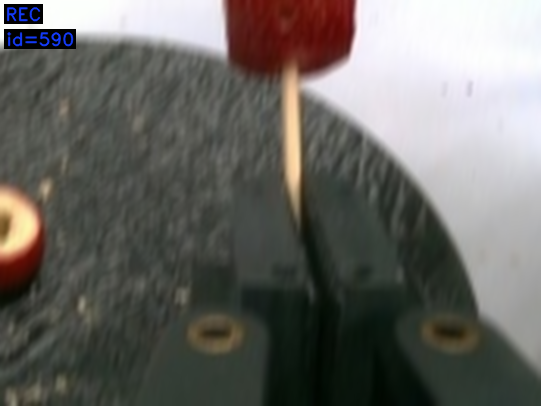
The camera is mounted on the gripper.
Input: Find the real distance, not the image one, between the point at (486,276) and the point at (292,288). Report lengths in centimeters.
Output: 20
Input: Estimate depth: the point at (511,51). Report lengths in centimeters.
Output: 38
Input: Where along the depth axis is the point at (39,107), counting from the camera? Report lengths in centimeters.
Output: 24
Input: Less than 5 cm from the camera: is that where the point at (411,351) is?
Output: no
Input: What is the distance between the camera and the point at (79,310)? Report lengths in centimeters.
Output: 19
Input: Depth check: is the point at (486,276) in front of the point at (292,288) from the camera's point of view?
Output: no
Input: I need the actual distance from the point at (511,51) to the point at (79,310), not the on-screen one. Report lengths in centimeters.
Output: 28
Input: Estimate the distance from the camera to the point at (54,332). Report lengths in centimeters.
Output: 19
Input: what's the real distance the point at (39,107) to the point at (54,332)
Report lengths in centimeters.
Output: 9
